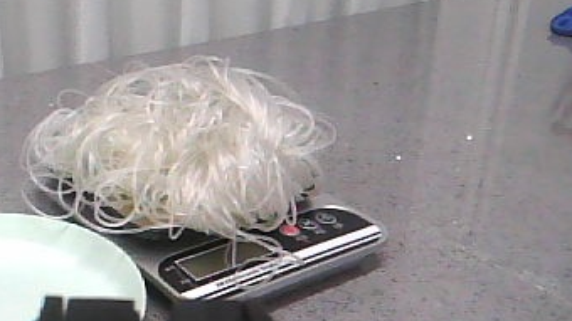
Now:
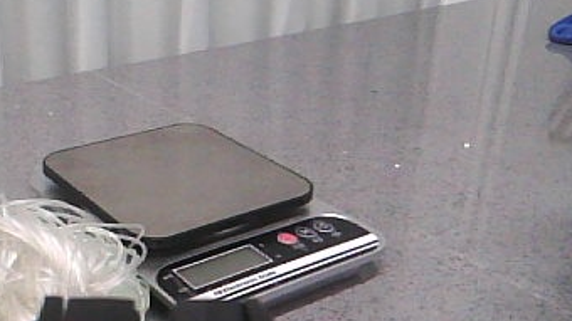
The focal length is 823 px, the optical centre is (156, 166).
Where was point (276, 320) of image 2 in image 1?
[277, 314]
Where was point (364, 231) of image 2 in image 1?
[366, 222]
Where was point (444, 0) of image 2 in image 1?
out of view
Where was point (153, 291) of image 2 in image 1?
[155, 282]
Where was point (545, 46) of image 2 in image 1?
[547, 38]
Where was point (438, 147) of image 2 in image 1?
[440, 139]
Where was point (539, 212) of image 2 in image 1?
[541, 204]
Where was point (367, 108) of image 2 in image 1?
[369, 100]
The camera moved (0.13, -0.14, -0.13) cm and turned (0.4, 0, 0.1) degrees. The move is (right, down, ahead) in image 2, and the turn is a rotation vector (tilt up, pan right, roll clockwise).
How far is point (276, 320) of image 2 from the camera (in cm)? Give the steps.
Same point in image 1: (277, 314)
Lens distortion: small
With the camera's turn undone = (277, 314) rotated by (-0.4, 0, -0.1) degrees = (277, 320)
Parallax in x = 277 - 276 = 1 px, too small to triangulate
Depth by eye ~ 44.3 cm
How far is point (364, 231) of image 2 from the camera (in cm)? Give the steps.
Same point in image 1: (366, 222)
Lens distortion: small
With the camera's turn undone = (366, 222) rotated by (-0.4, 0, -0.1) degrees = (366, 227)
Parallax in y = 227 - 231 = -4 px, too small to triangulate
Depth by eye ~ 49.1 cm
